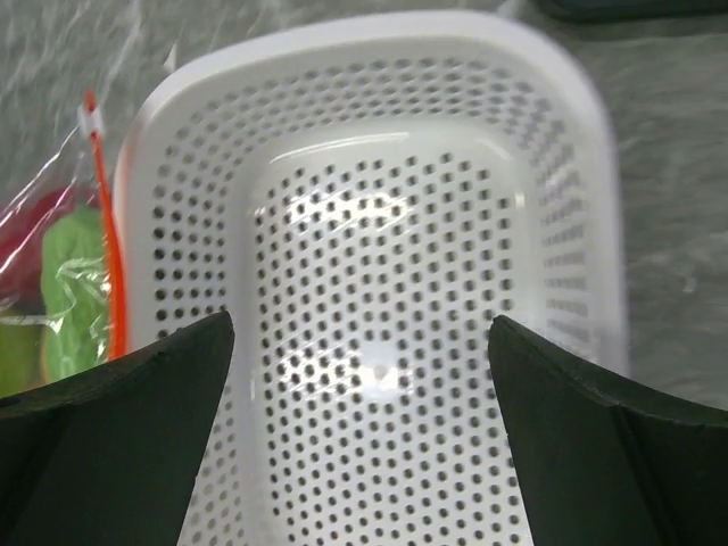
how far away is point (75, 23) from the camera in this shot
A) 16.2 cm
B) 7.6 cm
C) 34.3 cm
C) 34.3 cm
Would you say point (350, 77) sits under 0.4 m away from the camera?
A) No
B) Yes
B) Yes
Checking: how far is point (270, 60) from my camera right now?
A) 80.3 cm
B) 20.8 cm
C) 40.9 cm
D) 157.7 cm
B) 20.8 cm
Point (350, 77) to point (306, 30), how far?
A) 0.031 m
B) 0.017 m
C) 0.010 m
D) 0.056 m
A) 0.031 m
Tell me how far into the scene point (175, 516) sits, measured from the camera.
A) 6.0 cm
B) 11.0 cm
B) 11.0 cm
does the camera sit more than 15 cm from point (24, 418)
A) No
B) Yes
A) No
